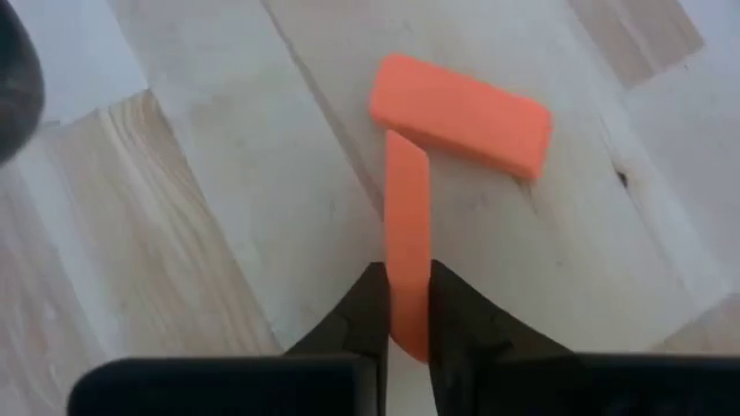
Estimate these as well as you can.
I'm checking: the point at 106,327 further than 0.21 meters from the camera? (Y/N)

N.

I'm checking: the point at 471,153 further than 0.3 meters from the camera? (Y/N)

N.

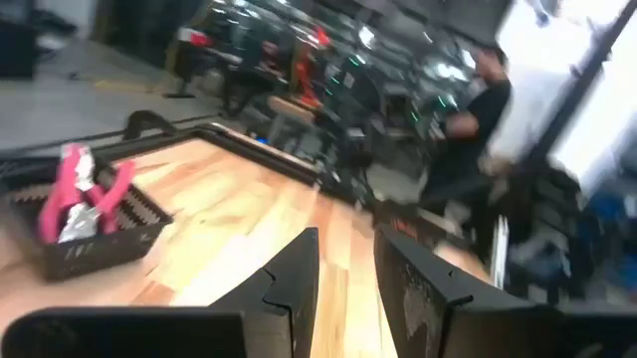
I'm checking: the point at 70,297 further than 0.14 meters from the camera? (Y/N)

Y.

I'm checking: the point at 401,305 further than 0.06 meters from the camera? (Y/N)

Y.

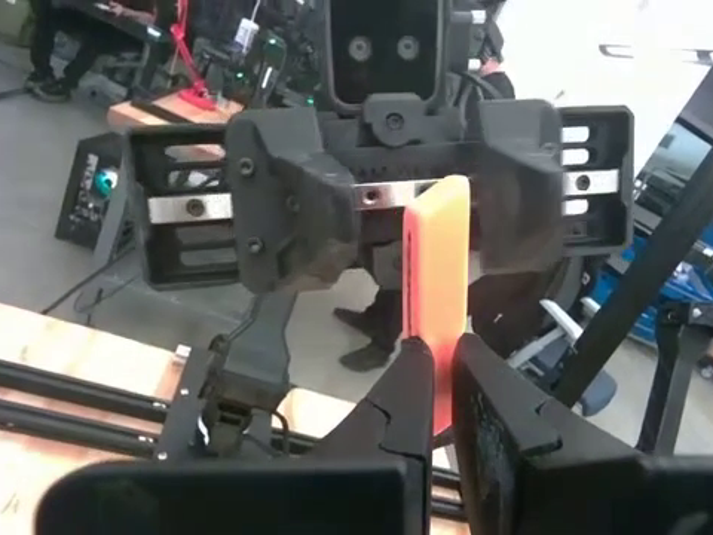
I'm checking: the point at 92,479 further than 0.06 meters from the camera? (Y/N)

N.

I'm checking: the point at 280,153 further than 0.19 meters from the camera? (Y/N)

N.

